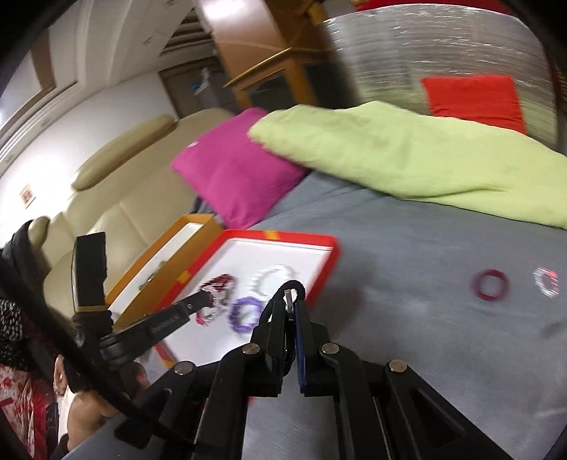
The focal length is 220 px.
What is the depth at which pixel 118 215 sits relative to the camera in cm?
53.2

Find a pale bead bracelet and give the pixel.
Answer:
(546,281)

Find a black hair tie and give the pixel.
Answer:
(289, 287)

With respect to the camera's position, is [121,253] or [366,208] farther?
[121,253]

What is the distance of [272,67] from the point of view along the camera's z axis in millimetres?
670

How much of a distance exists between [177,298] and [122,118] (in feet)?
13.336

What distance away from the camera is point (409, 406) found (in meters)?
0.045

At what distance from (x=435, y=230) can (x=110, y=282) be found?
0.826 meters

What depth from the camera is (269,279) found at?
1.035 feet

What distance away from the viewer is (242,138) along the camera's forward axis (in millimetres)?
524

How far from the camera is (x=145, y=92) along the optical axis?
2552 mm

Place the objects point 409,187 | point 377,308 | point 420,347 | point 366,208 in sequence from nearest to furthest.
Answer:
point 420,347, point 377,308, point 409,187, point 366,208

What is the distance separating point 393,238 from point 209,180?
1.439 ft

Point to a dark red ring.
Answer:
[491, 285]

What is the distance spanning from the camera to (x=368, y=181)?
0.375 meters

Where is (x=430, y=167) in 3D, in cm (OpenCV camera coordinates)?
(24.9, -14.3, 30.0)

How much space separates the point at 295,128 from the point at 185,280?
38.6 centimetres

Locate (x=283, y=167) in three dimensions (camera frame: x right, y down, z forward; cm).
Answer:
(-0.9, -19.6, 49.8)

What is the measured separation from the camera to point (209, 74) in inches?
116.80

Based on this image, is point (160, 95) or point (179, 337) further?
point (160, 95)

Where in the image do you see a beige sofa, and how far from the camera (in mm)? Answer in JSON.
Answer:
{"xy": [117, 198], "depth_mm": 561}
